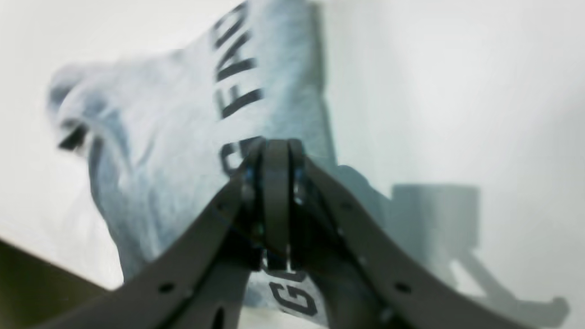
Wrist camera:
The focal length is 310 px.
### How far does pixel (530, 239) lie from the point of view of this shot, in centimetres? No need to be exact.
15 cm.

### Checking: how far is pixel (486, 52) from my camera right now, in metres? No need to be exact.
0.15 m.

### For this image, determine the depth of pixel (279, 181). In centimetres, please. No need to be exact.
9 cm.

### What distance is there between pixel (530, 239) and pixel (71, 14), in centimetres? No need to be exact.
36 cm.

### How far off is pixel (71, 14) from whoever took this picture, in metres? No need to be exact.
0.26 m.

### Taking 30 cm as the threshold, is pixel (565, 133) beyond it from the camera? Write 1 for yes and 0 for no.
0

